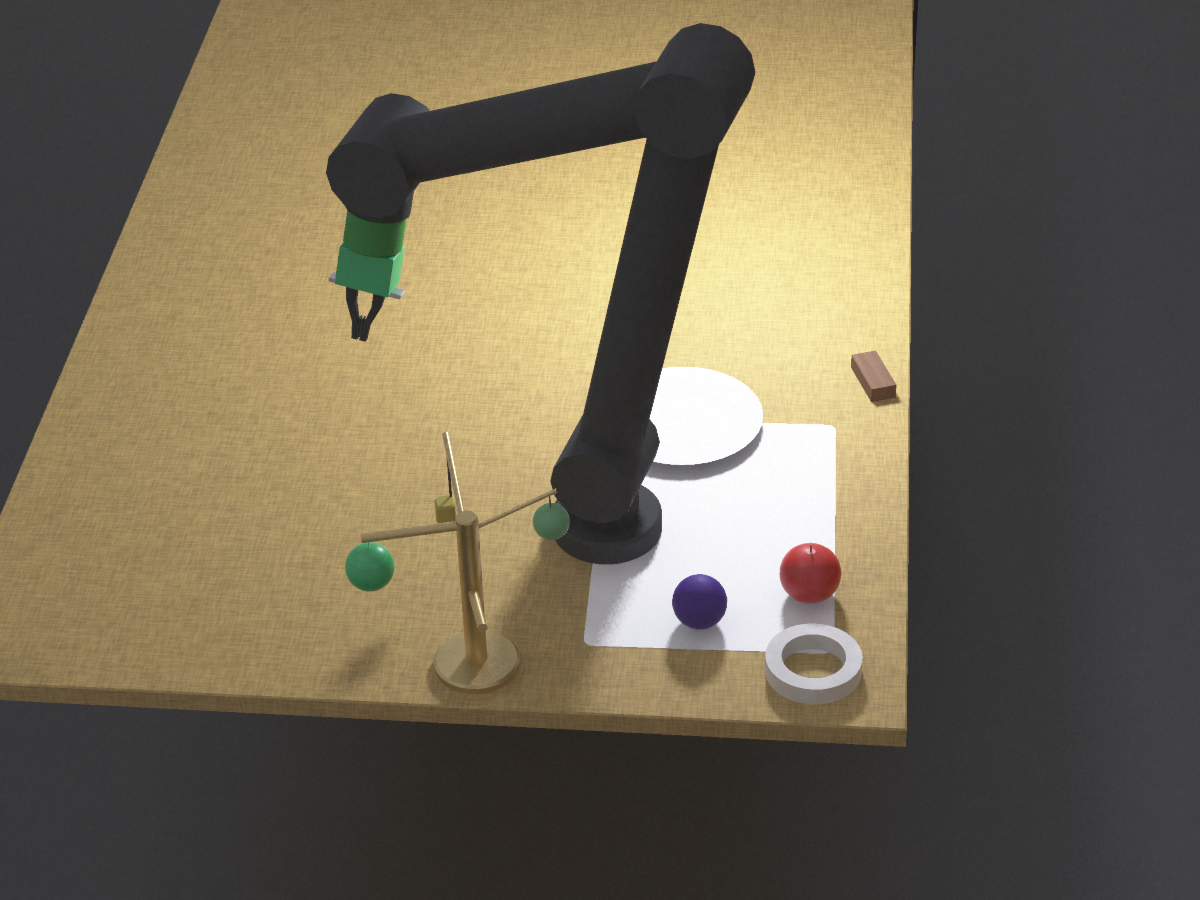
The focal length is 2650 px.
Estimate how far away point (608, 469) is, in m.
3.204
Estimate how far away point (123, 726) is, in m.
4.267
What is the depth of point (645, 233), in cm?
299.5
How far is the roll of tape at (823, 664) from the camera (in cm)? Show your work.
Real size ≈ 11.3 cm
Endpoints: (765, 664), (861, 664)
Size in the image = 861 - 765 = 96 px
Distance from the camera = focal length · real size / size in the image = 2650 · 11.3 / 96 = 311.9 cm
